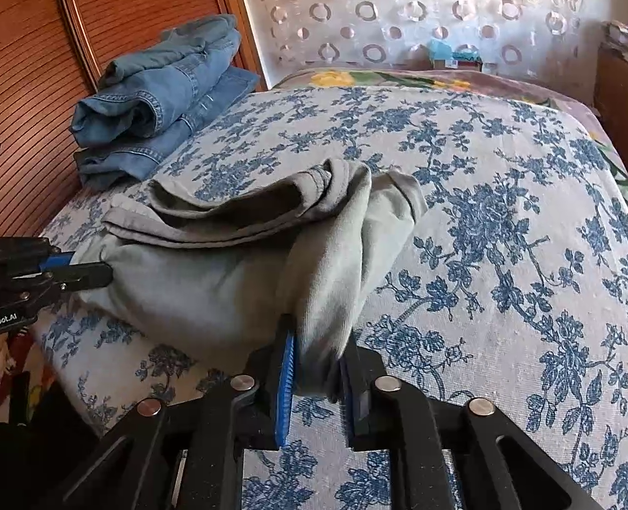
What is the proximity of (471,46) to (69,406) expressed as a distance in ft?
7.262

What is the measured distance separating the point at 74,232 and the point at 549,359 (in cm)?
46.5

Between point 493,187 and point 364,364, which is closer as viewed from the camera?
point 364,364

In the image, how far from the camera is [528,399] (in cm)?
11.2

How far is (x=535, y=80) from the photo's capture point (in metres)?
1.345

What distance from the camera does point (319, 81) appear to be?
1.231m

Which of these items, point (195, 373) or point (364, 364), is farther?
point (195, 373)

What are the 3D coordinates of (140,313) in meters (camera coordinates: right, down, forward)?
(-0.113, 0.039, 0.179)

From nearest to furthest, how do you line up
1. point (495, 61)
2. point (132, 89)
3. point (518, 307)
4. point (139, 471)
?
point (139, 471) → point (518, 307) → point (132, 89) → point (495, 61)

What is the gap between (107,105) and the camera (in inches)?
11.21

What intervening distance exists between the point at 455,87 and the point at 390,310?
3.972 feet

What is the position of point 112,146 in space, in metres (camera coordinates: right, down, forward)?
(-0.267, -0.142, 0.333)

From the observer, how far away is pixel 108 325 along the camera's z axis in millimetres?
195

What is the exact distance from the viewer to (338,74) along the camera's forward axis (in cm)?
125.7

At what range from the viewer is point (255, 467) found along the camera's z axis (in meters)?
0.120

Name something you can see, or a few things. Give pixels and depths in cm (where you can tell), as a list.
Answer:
- blue floral bedspread (516,255): 16.7 cm
- wooden wardrobe (9,57)

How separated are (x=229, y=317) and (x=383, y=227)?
9.4 cm

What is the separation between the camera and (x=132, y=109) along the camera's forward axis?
0.943ft
